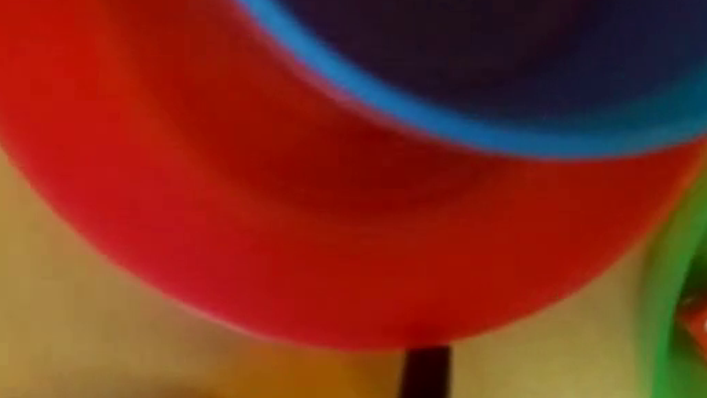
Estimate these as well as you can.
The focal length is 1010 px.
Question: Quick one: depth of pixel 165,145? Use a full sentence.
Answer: The depth at pixel 165,145 is 18.7 cm.

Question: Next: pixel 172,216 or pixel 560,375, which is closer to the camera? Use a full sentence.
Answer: In the comparison between pixel 172,216 and pixel 560,375, the closer to the camera is pixel 172,216.

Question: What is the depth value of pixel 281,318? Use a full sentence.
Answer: From the lens, pixel 281,318 is about 15.2 cm away.

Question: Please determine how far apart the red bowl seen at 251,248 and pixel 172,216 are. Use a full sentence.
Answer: The straight-line distance between the red bowl seen at 251,248 and pixel 172,216 is 1.4 cm.

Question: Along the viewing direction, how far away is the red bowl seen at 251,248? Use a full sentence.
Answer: The depth at the red bowl seen at 251,248 is 17.4 cm.

